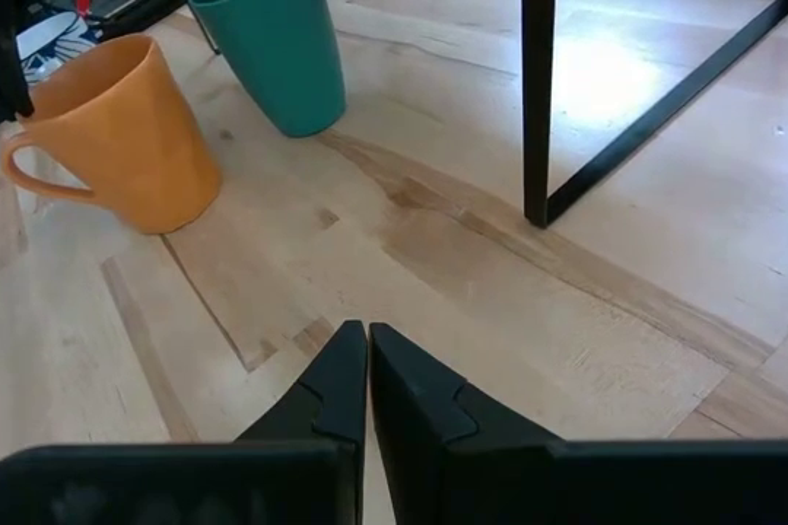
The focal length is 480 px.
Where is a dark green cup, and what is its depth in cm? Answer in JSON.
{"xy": [270, 34], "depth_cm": 26.7}
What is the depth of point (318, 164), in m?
0.307
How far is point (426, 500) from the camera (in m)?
0.069
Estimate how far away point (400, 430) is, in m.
0.081
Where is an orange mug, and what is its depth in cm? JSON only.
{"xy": [111, 123], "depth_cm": 25.8}
